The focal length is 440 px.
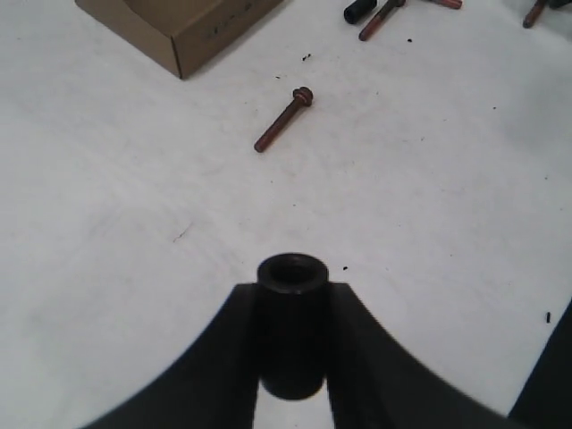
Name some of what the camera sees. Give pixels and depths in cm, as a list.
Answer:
- black sleeve [292, 333]: 10.5 cm

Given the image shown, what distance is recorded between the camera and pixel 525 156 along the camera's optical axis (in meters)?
0.395

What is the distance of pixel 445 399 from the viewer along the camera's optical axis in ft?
0.217

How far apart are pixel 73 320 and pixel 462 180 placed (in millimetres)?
324

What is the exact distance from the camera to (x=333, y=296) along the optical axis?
0.105m

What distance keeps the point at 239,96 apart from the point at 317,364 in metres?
0.333

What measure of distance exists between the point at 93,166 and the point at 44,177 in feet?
0.126

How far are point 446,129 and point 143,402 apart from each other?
0.389 m

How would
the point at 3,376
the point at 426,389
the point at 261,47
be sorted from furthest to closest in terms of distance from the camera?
the point at 261,47
the point at 3,376
the point at 426,389

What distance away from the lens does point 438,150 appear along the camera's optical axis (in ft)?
1.294

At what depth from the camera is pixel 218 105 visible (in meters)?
0.406

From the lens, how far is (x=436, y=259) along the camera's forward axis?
13.63 inches

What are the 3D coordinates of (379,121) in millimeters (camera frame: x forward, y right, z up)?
(407, 85, 68)

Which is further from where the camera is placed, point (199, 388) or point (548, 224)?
point (548, 224)

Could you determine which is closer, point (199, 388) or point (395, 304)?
point (199, 388)

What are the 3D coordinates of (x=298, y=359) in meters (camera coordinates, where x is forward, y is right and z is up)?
(0.108, 0.003, -0.040)

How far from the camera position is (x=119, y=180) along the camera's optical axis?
366 mm

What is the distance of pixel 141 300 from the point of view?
0.322 meters
